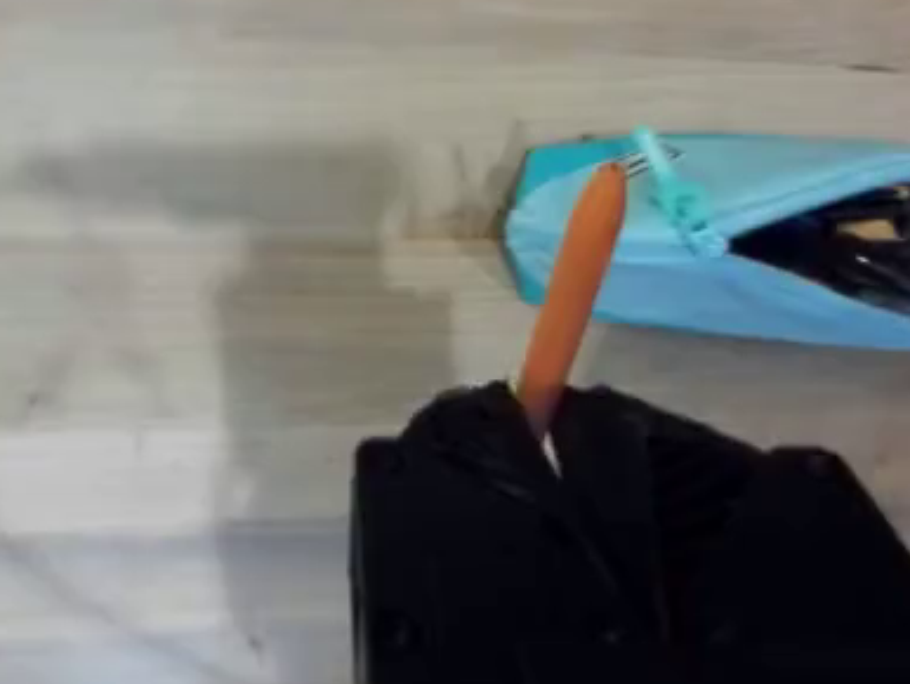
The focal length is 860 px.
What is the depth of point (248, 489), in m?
0.42
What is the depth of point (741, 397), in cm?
45.7
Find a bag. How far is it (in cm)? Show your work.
Location: (800, 239)
Opposite edges: (759, 339), (776, 136)
Apparent size = √((776 - 759)² + (339 - 136)²) = 204 px
Physical size ≈ 9.2 cm
Depth = focal length × physical size / apparent size = 860 × 9.2 / 204 = 38.8 cm
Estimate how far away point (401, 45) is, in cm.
40.8
